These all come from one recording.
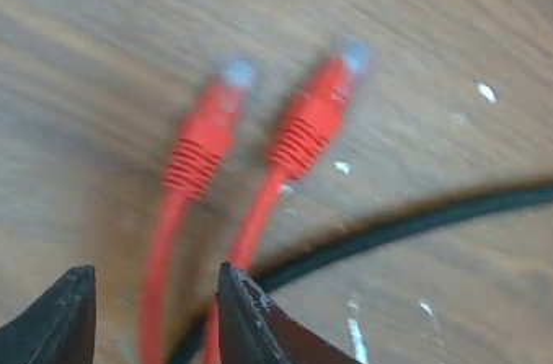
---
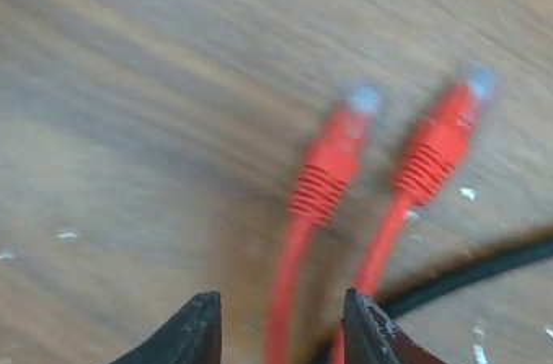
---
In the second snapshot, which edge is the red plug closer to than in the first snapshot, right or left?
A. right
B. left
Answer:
A
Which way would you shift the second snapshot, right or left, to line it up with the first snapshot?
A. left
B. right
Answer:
A
